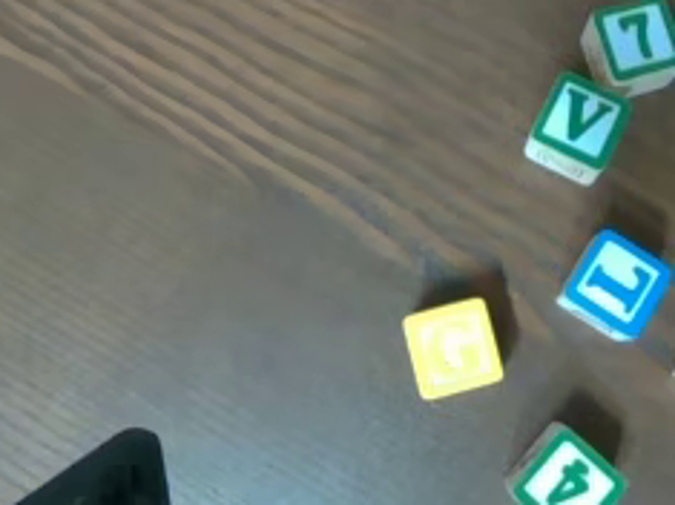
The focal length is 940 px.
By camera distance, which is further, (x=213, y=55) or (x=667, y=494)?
(x=213, y=55)

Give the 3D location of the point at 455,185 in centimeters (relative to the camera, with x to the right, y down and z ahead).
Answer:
(4.8, -2.7, 37.0)

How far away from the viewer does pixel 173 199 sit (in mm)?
382

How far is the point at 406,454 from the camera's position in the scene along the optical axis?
36.1 centimetres

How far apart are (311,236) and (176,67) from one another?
0.090 m

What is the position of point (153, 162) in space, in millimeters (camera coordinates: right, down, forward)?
(-72, -37, 385)

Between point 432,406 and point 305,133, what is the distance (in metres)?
0.118

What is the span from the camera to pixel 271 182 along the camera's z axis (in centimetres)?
37.9

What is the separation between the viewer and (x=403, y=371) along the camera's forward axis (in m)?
0.364

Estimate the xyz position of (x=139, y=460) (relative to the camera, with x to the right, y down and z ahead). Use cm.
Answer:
(-1.8, 2.0, 9.5)

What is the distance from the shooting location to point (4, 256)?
0.387 m

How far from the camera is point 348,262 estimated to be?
37.1cm

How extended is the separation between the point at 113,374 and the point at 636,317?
19.8 cm

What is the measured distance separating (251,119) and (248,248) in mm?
52

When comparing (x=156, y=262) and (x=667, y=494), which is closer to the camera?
(x=667, y=494)

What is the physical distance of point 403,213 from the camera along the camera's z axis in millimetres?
371

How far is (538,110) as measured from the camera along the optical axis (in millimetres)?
370

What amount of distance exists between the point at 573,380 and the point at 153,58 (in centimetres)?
21.2

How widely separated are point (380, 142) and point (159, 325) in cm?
11.1

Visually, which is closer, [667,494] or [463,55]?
[667,494]

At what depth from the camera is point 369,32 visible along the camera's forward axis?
1.250ft
